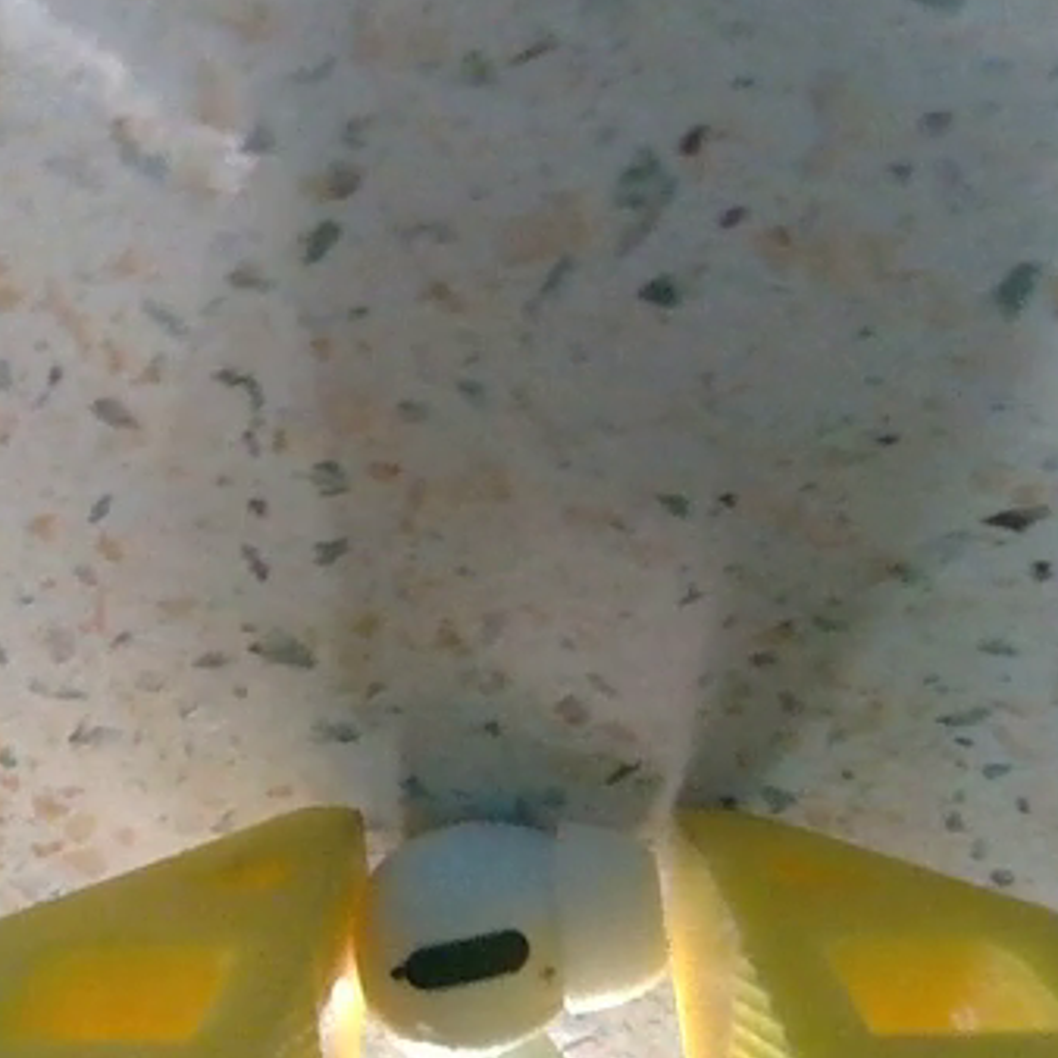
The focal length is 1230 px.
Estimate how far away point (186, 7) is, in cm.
6.3
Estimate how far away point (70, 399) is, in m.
0.076
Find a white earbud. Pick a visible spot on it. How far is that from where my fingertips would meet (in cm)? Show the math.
Where the fingertips would meet: at (520, 868), depth ~ 9.3 cm
White earbud: at (493, 924), depth ~ 8.2 cm
Ahead = object depth - fingertip depth = 8.2 - 9.3 = -1.1 cm
Right of the fingertips ~ -0.2 cm
Down from the fingertips ~ 0.0 cm
Total distance = sqrt(ahead**2 + right**2 + down**2) = sqrt((-1.1)**2 + (-0.2)**2 + 0.0**2) = 1.1 cm
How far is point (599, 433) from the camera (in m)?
0.073
